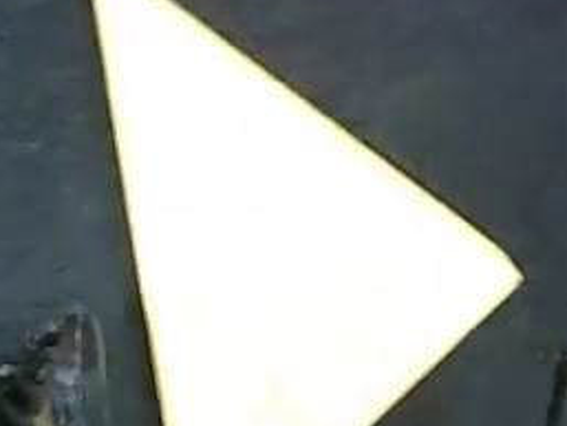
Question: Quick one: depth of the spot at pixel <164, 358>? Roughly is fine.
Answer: 6 in.

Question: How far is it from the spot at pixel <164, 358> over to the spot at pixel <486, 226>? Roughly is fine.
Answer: 2 in.

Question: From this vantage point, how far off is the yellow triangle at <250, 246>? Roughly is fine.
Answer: 6 in.

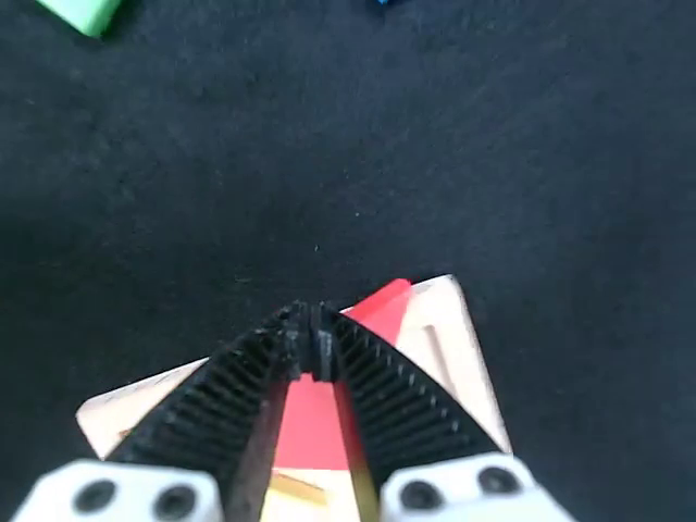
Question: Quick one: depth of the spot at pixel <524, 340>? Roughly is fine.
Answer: 6 in.

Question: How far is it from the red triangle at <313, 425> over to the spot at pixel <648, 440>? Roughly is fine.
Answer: 5 in.

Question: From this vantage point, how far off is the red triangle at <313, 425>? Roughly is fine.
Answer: 6 in.

